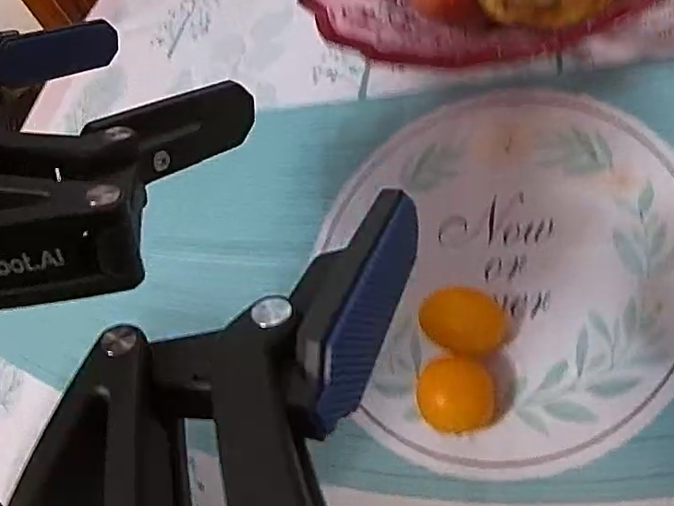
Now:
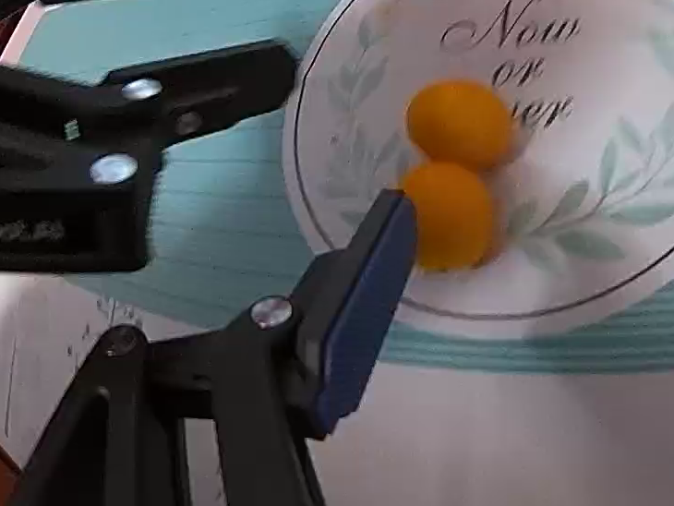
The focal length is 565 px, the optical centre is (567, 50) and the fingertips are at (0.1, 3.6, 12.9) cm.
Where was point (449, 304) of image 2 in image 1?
[460, 454]
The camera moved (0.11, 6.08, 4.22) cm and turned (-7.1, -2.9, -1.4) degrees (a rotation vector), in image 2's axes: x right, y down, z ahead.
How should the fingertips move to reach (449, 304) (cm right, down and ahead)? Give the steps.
In image 1: (460, 454)
Lens distortion: too large to triangulate
Estimated depth ≈ 16.7 cm
Right of the camera ≈ -3.8 cm
Down from the camera ≈ 8.2 cm
Offset = (right, down, depth) - fingertips = (-3.8, 8.2, 16.7) - (0.1, 3.6, 12.9) = (-3.9, 4.6, 3.8) cm
Between the fingers? no
